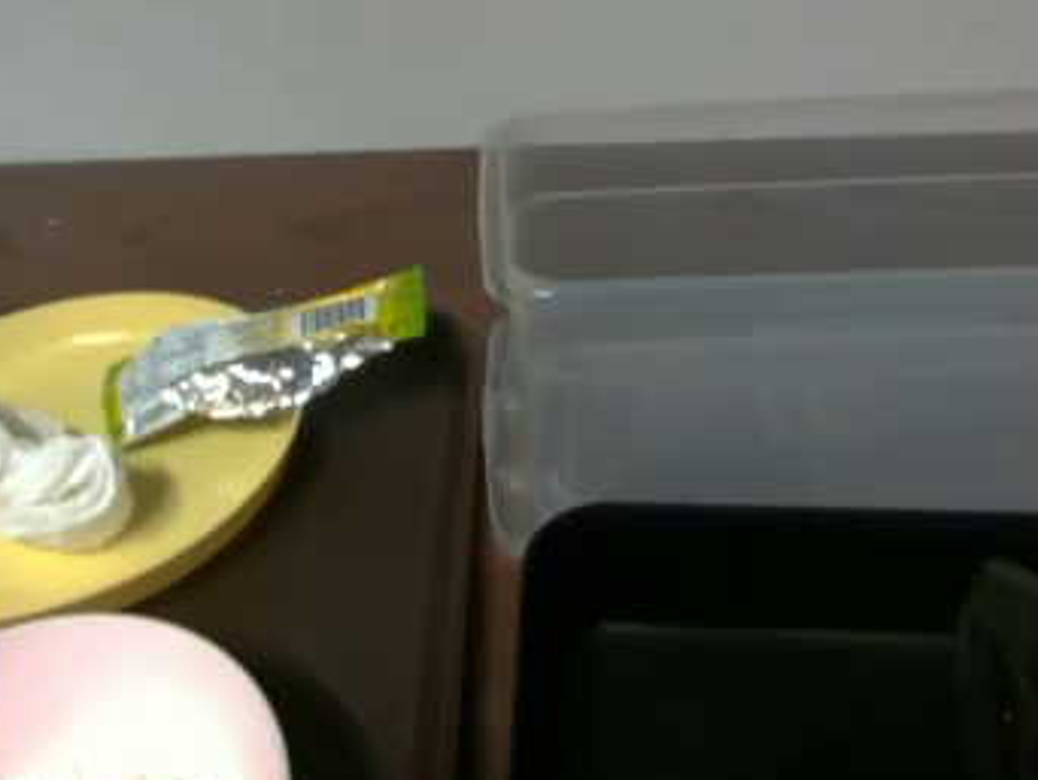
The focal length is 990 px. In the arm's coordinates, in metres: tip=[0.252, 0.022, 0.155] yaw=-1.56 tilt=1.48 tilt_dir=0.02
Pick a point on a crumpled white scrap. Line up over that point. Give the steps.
Crumpled white scrap: at (40, 478)
Where the gripper would land: below the picture
Offset right in the picture ≈ -0.150 m
Offset up in the picture ≈ 0.190 m
Picture right, in the arm's axes = (cos(yaw), sin(yaw)) = (cos(-1.56), sin(-1.56)) = (0.011, -1.000)
Picture up, in the arm's axes = (-sin(yaw), cos(yaw)) = (1.000, 0.011)
Move = offset right × picture right + offset up × picture up = -0.150 × (0.011, -1.000) + 0.190 × (1.000, 0.011) = (0.188, 0.152) m
Target = tip + move = (0.252, 0.022) + (0.188, 0.152) = (0.440, 0.174) m
Length of the move = √(0.188² + 0.152²) = 0.242 m
Lined up to begin with (within 0.02 m)? 0.242 ≥ 0.02, so no
